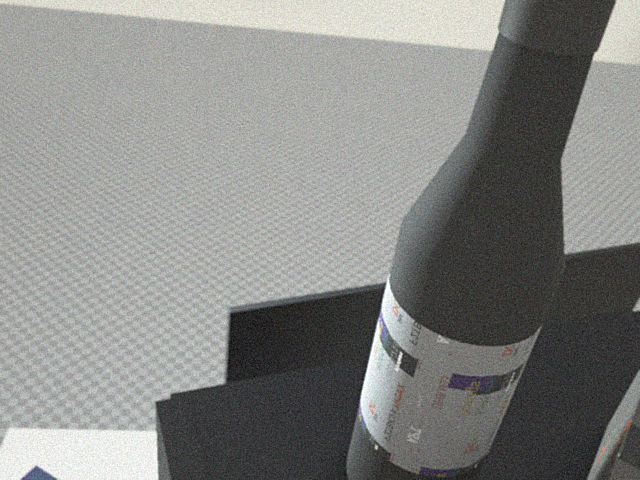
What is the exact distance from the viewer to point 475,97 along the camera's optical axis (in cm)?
415.8

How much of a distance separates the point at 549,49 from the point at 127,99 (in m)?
3.600

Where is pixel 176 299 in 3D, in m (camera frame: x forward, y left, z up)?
(2.309, 0.498, -0.207)

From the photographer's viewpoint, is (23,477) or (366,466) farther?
(23,477)

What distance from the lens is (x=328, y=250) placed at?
265.1cm

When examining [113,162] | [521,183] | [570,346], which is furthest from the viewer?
[113,162]

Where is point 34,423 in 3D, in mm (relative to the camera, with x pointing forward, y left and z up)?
(1829, 786, -505)

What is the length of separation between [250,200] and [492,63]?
2705 millimetres

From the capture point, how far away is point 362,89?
404.5 centimetres

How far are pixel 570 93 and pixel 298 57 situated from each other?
14.189 ft

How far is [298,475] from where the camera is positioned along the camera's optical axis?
0.313 m

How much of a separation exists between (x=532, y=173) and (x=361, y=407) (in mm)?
136

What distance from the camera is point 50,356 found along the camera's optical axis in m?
2.031

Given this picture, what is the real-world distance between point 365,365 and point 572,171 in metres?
3.390

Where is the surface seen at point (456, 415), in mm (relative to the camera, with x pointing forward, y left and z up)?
(252, -52, -67)

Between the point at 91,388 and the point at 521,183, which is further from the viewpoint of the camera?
the point at 91,388

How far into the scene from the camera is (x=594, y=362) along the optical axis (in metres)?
0.401

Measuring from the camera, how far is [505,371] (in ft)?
0.796

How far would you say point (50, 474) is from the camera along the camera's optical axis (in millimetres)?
883

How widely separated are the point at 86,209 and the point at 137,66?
5.047ft

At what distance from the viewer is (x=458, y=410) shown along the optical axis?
0.250 meters

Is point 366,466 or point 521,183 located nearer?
point 521,183

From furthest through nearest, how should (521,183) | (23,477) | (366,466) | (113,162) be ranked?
(113,162), (23,477), (366,466), (521,183)
